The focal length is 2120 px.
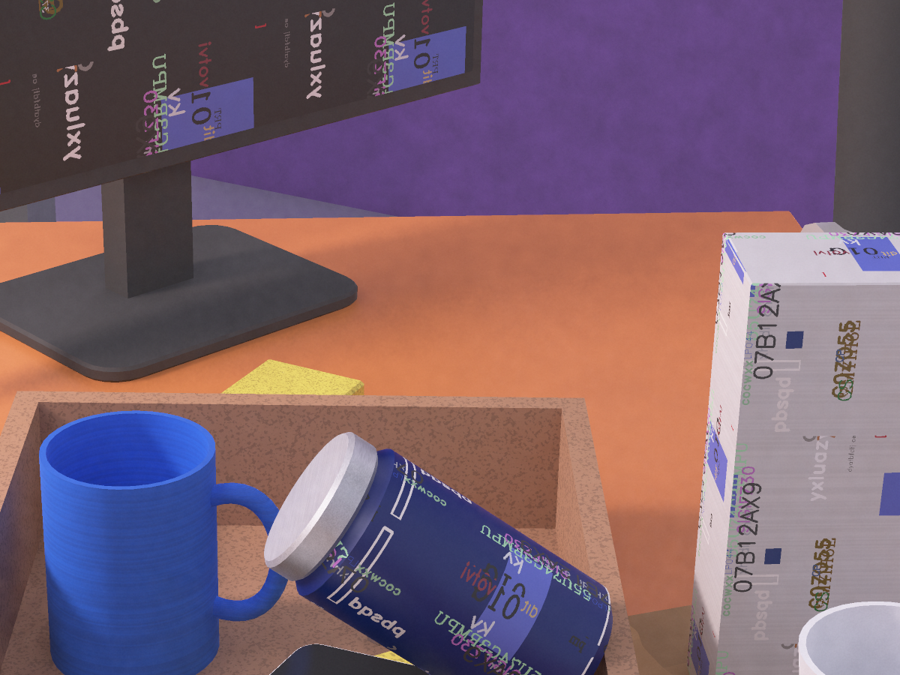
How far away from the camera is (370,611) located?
867 mm

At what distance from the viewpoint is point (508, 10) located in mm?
3622

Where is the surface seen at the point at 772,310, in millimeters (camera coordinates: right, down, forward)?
(135, -11, 887)

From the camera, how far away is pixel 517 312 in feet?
4.674

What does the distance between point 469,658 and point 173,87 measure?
23.58 inches

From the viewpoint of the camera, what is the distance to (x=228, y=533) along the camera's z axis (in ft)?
3.706

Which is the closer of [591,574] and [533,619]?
[533,619]

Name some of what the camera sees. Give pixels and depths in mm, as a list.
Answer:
- jar [433,570]: 862 mm

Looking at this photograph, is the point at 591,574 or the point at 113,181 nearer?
the point at 591,574

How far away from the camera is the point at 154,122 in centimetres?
136.0

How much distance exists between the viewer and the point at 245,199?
3.930 meters

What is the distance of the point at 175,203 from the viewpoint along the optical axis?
1407mm

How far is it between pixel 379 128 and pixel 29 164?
8.328 ft

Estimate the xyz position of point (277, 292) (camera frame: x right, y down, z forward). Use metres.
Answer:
(-0.115, -0.030, 1.419)

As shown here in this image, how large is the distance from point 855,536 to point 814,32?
2.560 meters

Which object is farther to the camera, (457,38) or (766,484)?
(457,38)

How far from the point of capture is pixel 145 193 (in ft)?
4.547

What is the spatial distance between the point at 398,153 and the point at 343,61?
2.364m
